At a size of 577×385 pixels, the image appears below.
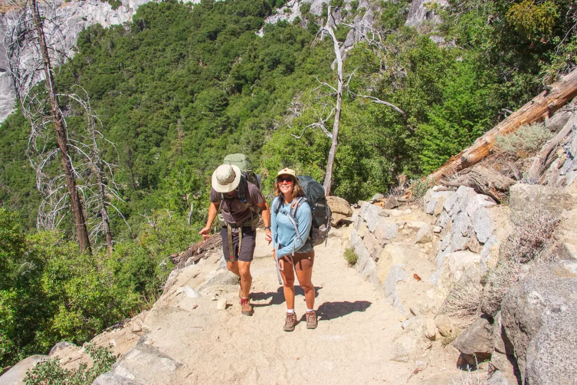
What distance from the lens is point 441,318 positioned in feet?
12.0

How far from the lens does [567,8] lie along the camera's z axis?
8664mm

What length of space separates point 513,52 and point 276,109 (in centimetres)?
3445

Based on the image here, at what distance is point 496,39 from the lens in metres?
10.4

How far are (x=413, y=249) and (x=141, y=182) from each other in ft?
150

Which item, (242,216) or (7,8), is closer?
(242,216)

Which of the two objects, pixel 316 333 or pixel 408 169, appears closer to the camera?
pixel 316 333

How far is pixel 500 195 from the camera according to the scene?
5082mm

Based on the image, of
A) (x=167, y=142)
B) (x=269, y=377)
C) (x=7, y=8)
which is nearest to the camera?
(x=269, y=377)

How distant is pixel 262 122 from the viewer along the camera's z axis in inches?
1642

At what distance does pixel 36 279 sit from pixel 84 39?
86.7 meters

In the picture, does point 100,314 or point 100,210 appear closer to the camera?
point 100,314

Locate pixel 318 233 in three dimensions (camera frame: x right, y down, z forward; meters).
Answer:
(0.30, 0.41, 3.94)

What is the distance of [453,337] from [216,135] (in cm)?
5020

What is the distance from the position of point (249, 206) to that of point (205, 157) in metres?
39.8

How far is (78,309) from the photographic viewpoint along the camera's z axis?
673 cm

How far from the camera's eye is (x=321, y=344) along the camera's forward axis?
416 cm

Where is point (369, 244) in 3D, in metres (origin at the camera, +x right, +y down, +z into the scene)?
(1.37, 0.88, 6.67)

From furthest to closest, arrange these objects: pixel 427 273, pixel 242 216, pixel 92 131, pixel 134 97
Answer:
pixel 134 97
pixel 92 131
pixel 427 273
pixel 242 216

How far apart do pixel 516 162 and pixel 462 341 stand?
14.0 feet

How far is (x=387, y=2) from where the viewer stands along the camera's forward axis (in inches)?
2016

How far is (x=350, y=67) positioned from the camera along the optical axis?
20.7 metres

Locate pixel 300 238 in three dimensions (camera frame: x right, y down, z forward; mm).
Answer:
(111, 440, 3793)
